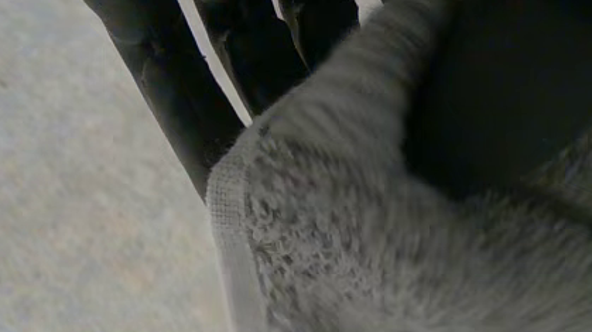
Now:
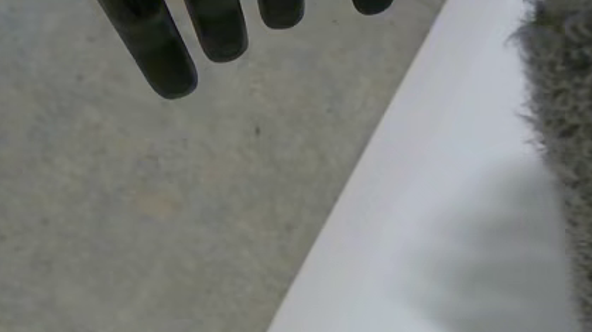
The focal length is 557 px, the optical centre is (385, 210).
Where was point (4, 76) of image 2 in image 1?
[42, 155]
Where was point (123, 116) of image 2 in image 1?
[126, 204]
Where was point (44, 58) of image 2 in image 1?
[77, 148]
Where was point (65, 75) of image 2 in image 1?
[90, 164]
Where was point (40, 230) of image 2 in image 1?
[30, 280]
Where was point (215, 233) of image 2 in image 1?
[172, 314]
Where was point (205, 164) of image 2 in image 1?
[180, 256]
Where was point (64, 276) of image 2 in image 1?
[38, 321]
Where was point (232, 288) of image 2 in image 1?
out of view
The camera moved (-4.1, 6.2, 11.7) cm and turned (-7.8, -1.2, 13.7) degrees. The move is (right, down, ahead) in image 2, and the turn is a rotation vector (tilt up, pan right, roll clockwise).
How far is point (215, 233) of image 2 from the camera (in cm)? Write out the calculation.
Same point in image 1: (172, 314)
Lens distortion: small
Corrected for the turn = (172, 314) rotated by (7.8, 1.2, -13.7) degrees = (210, 282)
Shift in y = 282 - 233 = 49 px
Pixels from centre = 282 - 210 = 72 px
Depth = (focal length · move down - pixels from centre · move ahead) / shift = (557 · 6.2 - 72 · 11.7) / 49 = (3453.4 - 842.4) / 49 = 2611 / 49 = 53.3 cm
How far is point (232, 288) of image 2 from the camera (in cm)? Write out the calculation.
Same point in image 1: out of view, so can't triangulate
Depth by eye ≈ 53.4 cm
